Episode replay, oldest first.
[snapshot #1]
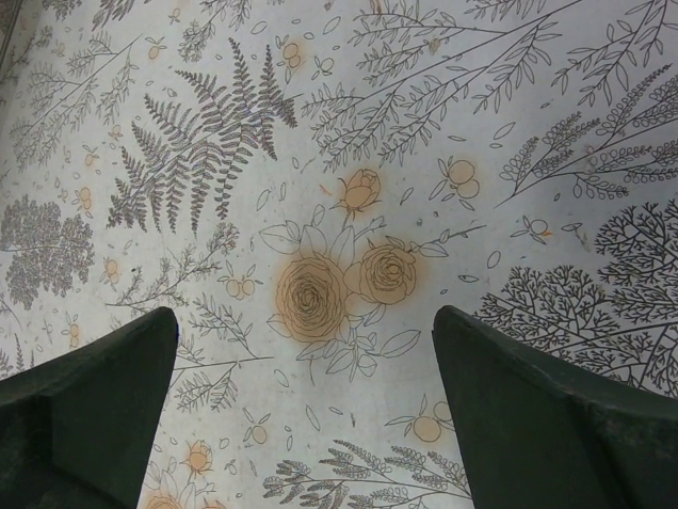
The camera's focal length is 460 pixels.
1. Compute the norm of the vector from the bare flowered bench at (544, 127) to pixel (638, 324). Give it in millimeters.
77 millimeters or so.
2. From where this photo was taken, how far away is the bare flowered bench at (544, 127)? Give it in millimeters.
Depth: 178 millimeters.
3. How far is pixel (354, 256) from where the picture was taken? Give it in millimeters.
It's about 212 millimeters away.
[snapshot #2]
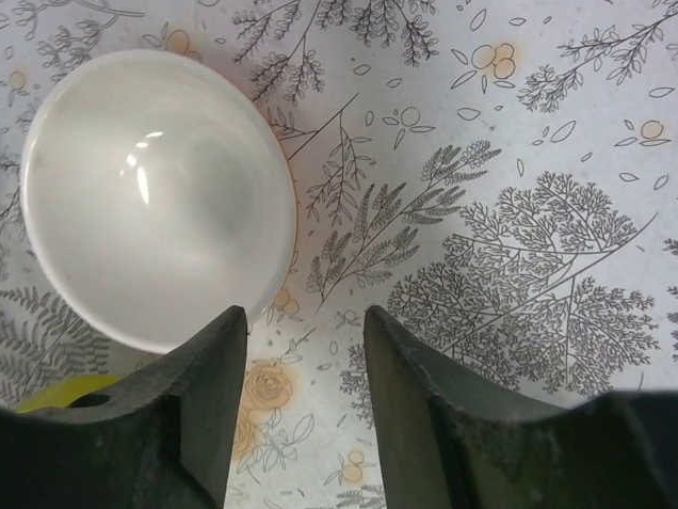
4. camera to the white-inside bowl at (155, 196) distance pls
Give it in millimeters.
Roughly 221 millimeters from the viewpoint.
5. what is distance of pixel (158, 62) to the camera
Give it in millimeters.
Roughly 163 millimeters.
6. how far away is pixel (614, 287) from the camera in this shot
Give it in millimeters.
About 208 millimeters from the camera.
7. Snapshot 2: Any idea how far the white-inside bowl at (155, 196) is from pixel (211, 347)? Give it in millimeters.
Roughly 143 millimeters.
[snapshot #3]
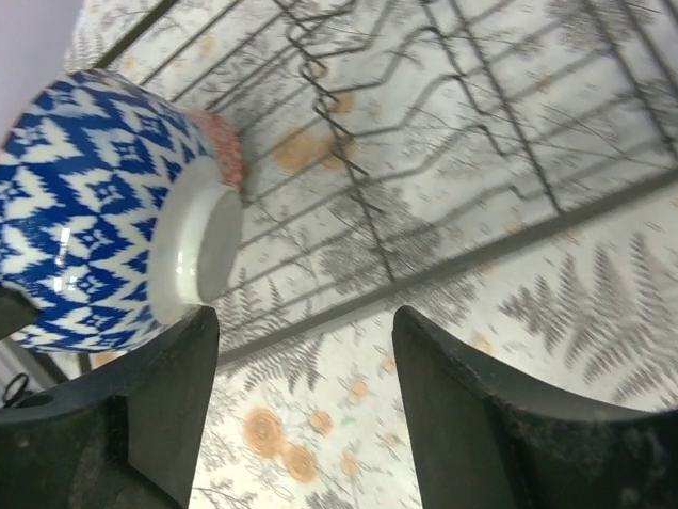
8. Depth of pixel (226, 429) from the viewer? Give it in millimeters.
Pixel (226, 429) sits about 397 millimeters away.
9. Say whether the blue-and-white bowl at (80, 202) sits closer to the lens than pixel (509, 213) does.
Yes
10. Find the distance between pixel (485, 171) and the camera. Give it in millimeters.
Its depth is about 318 millimeters.
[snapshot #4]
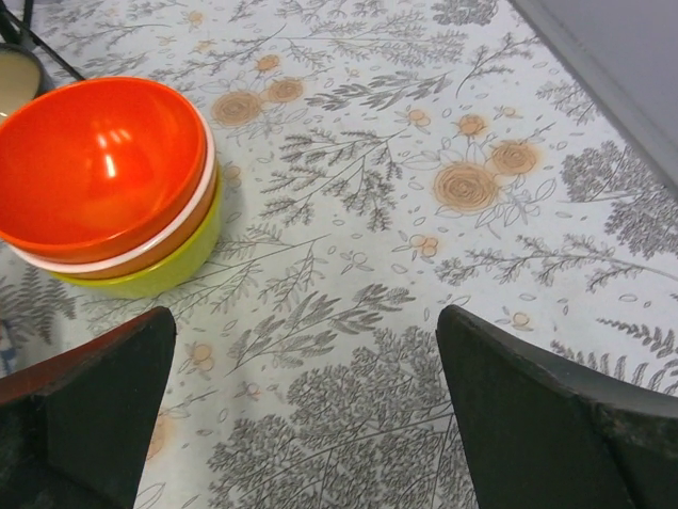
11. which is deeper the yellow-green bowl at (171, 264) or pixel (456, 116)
It's pixel (456, 116).
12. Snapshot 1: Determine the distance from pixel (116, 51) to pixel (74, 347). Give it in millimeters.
My estimate is 206 millimeters.
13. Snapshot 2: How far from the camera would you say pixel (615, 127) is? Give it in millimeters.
Roughly 193 millimeters from the viewpoint.
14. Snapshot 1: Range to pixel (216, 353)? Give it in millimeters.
That's 249 millimeters.
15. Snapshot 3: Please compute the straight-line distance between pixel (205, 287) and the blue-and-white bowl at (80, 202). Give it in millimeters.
It's about 55 millimeters.
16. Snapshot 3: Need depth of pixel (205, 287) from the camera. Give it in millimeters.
Roughly 173 millimeters.
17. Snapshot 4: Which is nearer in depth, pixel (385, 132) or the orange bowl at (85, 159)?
Looks like the orange bowl at (85, 159).
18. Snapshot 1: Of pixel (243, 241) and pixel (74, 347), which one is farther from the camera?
It's pixel (74, 347).
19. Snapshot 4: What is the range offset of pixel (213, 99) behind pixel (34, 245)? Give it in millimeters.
By about 172 millimeters.
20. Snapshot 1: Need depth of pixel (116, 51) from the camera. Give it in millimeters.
Its depth is about 299 millimeters.
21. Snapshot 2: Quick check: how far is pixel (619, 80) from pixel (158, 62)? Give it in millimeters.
About 178 millimeters.
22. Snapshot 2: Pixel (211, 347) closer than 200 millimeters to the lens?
Yes
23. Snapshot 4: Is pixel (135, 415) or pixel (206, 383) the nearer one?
Pixel (135, 415) sits closer.
